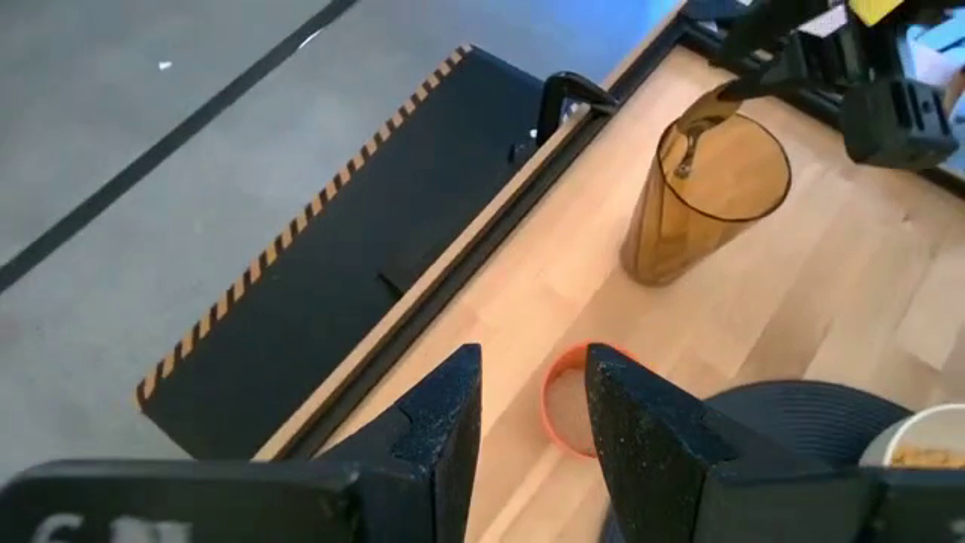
[request] Do we move right or left to line up with the metal spoon at (697, 134)?
[reply] Right
[request] what's the forward distance to the metal spoon at (697, 134) from the fingertips along the gripper's pointing direction
Use millimetres.
[reply] Around 272 millimetres
[request] By how much, and which way, is the black frame rail at (474, 249) off to the side of the gripper, in millimetres?
[reply] Left: 24 millimetres
